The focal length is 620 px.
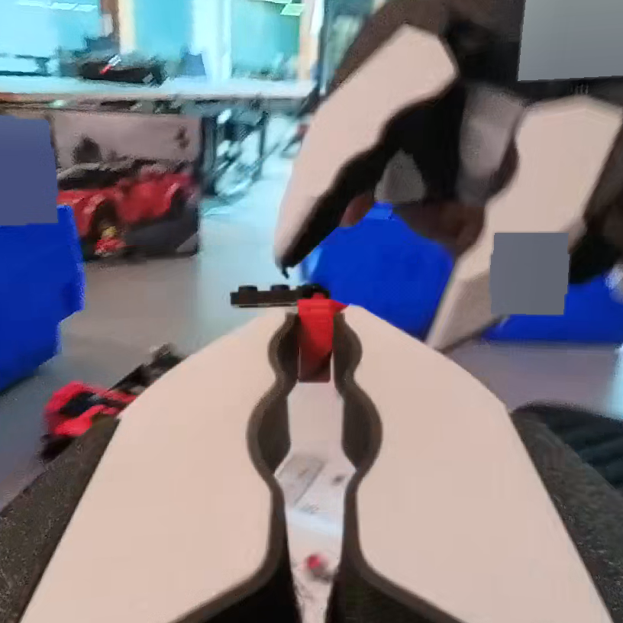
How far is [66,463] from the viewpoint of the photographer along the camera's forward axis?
0.086m

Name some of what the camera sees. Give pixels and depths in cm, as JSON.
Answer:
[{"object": "grey tabletop", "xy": [137, 306], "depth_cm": 53.6}]

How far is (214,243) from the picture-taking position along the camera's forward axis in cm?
76.2

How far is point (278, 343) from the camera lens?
0.114 m

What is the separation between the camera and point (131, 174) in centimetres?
63.9
